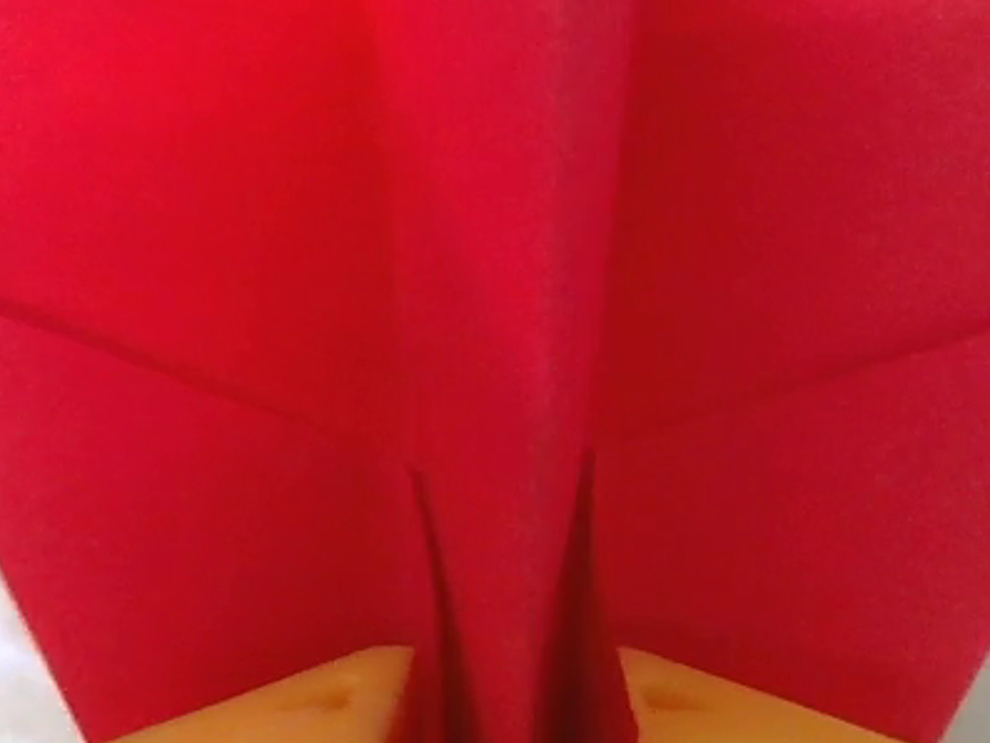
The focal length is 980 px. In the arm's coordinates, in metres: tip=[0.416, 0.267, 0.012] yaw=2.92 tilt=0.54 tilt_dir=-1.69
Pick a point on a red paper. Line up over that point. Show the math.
Red paper: pixel (477, 100)
Where the gripper would land: (503, 692)
Gap right in the image: about -0.003 m
Gap up in the image: about 0.058 m
Image right, in the arm's axes = (cos(yaw), sin(yaw)) = (cos(2.92), sin(2.92)) = (-0.976, 0.220)
Image up, in the arm's axes = (-sin(yaw), cos(yaw)) = (-0.220, -0.976)
Move = gap right * image right + gap up * image up = -0.003 * (-0.976, 0.220) + 0.058 * (-0.220, -0.976) = (-0.010, -0.057) m
Target = tip + move = (0.416, 0.267) + (-0.010, -0.057) = (0.406, 0.210) m
Distance to move = sqrt((-0.010)^2 + (-0.057)^2) = 0.058 m
Lined up before moving (within 0.02 m)? 0.058 >= 0.02, so no
